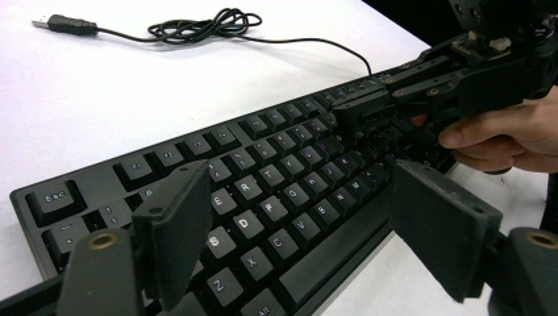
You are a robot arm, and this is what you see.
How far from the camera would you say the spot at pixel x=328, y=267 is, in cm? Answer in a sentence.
From where the picture was taken, the spot at pixel x=328, y=267 is about 15.3 cm away.
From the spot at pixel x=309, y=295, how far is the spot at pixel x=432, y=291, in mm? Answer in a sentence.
The 3D distance between the spot at pixel x=309, y=295 and the spot at pixel x=432, y=291 comes to 96 mm.
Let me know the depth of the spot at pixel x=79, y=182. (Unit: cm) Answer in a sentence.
The camera sees the spot at pixel x=79, y=182 at a depth of 14.2 cm.
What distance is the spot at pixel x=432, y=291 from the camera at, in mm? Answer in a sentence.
From the viewpoint of this photo, the spot at pixel x=432, y=291 is 184 mm away.
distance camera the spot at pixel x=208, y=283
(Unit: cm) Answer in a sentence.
From the lens, the spot at pixel x=208, y=283 is about 12.8 cm away.
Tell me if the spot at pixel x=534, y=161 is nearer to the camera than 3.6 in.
Nope
